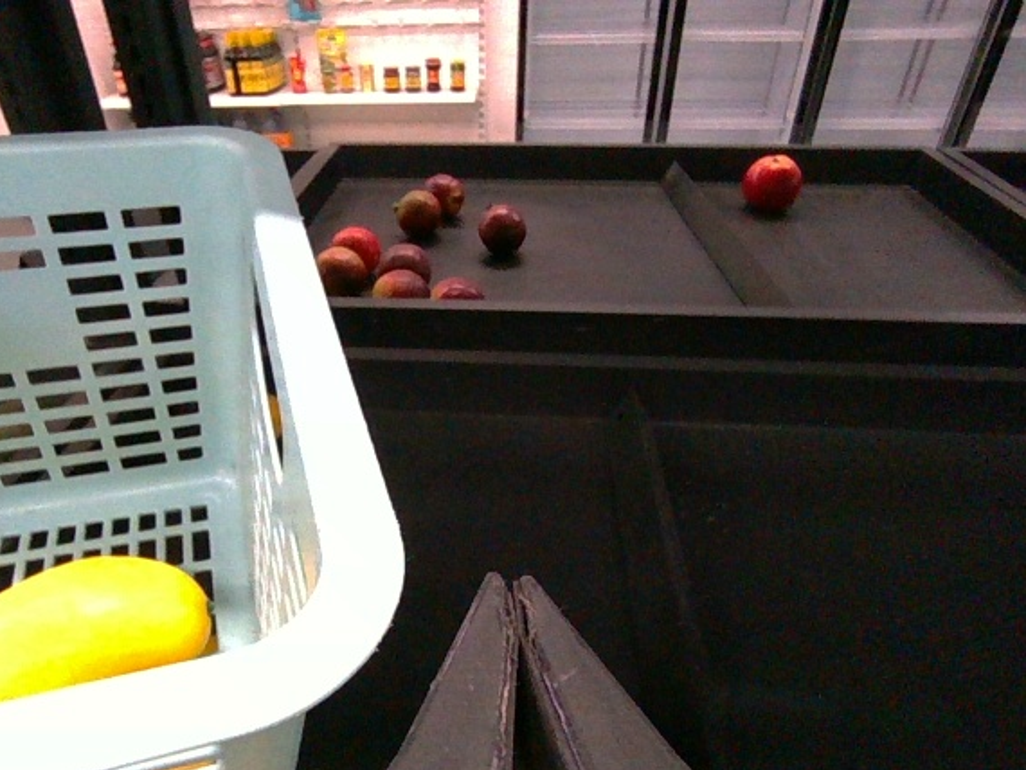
Input: the red apple broader than 22 cm
Answer yes or no.
Output: No
Input: Which one's nearer, the red apple or the mango?
Output: mango
